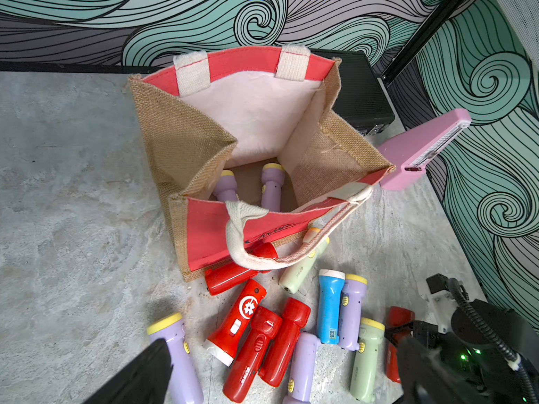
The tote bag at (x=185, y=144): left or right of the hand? left
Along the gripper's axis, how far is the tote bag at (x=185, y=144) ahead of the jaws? 210mm
